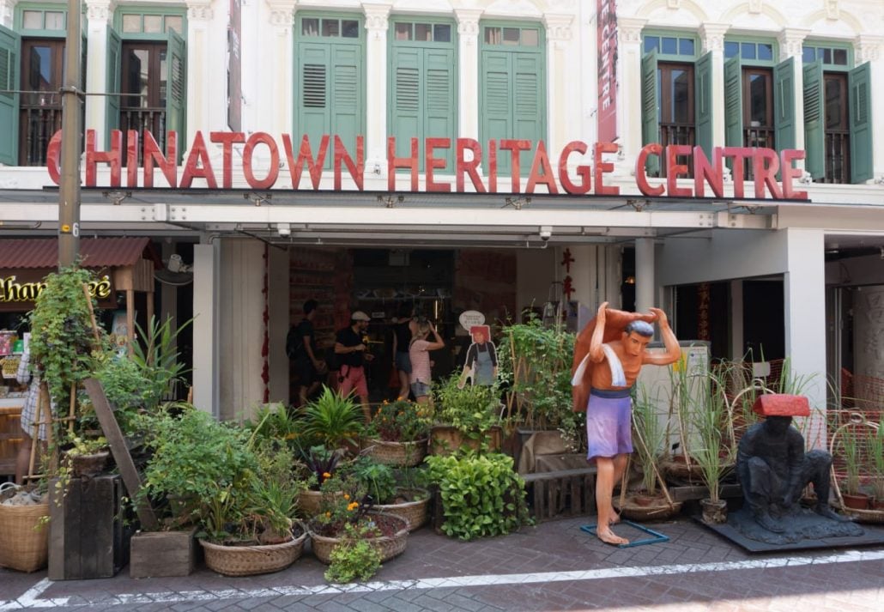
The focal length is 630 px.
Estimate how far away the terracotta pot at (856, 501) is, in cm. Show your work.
Opposite edges: (842, 499), (871, 501)
True size ≈ 26.9 cm
Size in pixels = √((871 - 842)² + (501 - 499)²) = 29 px
Distance from the camera = focal length · true size / size in pixels = 630 · 26.9 / 29 = 584.4 cm
